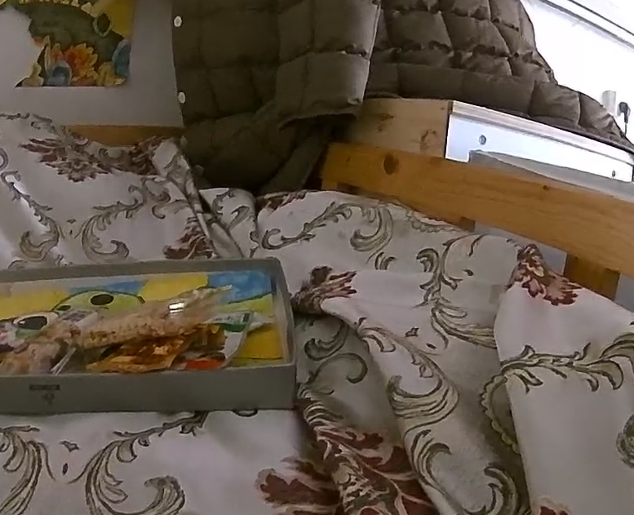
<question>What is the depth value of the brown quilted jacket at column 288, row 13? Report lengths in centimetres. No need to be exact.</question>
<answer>85</answer>
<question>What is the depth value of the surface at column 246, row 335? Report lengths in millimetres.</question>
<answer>511</answer>
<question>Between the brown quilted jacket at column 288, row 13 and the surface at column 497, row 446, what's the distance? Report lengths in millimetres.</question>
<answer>707</answer>
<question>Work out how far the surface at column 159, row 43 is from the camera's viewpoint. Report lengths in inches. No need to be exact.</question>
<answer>49</answer>
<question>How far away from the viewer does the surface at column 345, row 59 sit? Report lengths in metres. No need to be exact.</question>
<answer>0.79</answer>
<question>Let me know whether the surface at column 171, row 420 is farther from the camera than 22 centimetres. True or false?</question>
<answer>true</answer>
